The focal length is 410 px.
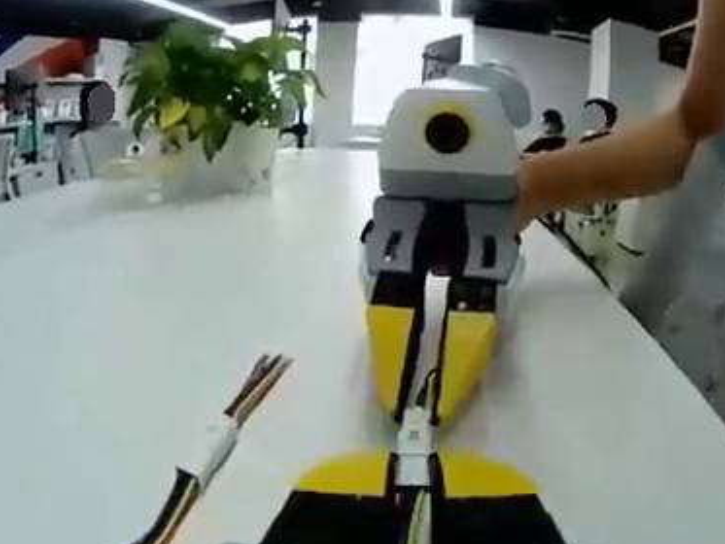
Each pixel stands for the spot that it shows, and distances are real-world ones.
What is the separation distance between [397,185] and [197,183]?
1.803 feet

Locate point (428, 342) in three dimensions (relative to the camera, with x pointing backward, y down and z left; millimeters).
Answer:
(-235, 42, -38)

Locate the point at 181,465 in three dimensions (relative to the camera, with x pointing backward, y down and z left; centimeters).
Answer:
(-13.8, 7.5, 7.4)

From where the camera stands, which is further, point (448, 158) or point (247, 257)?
point (247, 257)

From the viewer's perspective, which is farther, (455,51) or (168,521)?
(455,51)

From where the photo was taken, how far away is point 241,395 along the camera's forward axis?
18.5cm

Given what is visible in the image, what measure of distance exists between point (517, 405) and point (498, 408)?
1.1cm

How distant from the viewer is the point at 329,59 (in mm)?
5352

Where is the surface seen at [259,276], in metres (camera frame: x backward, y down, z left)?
(-0.331, 0.004, 0.085)

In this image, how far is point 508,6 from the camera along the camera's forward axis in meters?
4.289

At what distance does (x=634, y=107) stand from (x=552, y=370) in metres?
5.207

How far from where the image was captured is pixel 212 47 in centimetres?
59.1

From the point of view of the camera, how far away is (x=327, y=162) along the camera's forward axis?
50.05 inches

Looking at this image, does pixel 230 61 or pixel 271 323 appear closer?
pixel 271 323

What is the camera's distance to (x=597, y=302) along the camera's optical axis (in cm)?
29.0

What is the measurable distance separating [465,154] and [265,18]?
6.390 metres

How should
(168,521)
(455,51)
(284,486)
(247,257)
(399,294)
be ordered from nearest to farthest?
(168,521), (284,486), (399,294), (247,257), (455,51)

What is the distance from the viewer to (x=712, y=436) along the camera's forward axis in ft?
0.432

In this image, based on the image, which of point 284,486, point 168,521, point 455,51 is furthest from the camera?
point 455,51

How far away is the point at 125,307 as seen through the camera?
0.876ft

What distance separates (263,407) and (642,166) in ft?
1.100

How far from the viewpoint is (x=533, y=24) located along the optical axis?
14.642 feet

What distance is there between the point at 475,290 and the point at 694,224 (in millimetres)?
213
